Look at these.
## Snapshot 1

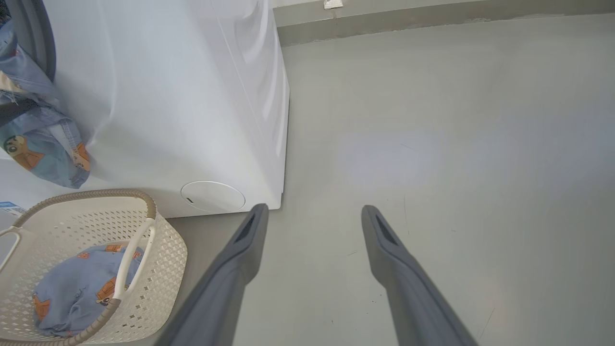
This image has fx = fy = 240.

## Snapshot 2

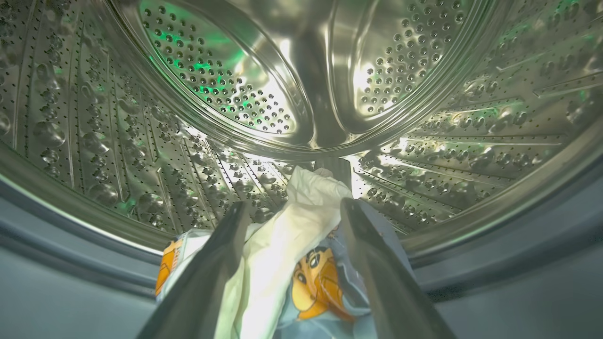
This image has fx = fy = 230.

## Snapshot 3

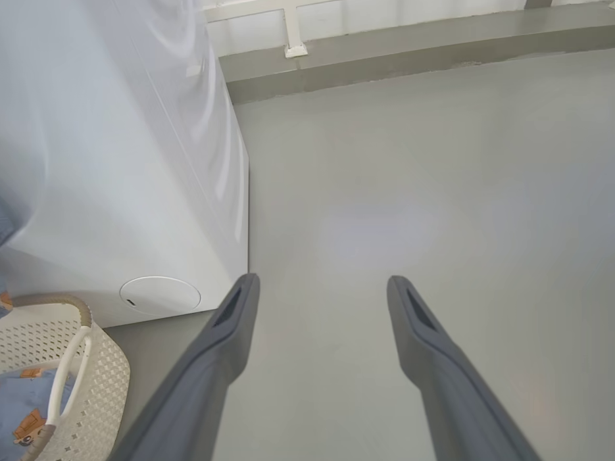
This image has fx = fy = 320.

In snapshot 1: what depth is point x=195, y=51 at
207 mm
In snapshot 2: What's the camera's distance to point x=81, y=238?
151 mm
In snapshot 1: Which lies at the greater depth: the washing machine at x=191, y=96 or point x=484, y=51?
Point x=484, y=51
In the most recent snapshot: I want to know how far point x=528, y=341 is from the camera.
413 mm
